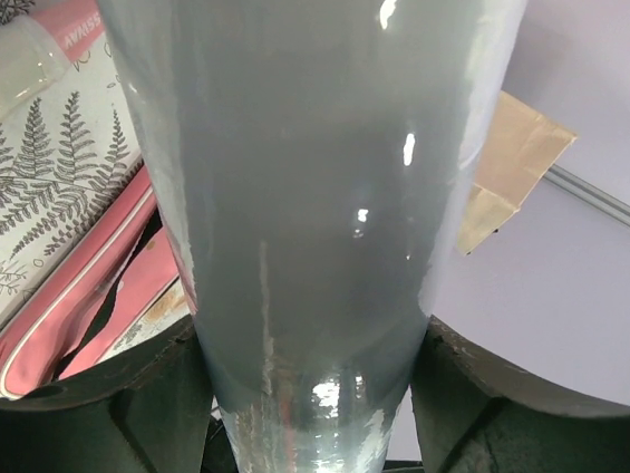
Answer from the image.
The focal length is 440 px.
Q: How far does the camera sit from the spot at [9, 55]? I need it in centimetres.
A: Somewhere near 16.5 centimetres.
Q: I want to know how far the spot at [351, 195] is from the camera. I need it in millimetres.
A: Roughly 65 millimetres.
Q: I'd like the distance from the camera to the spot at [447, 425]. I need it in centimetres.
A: It's roughly 9.3 centimetres from the lens.
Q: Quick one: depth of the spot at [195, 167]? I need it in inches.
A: Around 2.6 inches.
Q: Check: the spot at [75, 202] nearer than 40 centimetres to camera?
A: Yes
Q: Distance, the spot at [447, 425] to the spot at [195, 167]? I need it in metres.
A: About 0.075 metres apart.
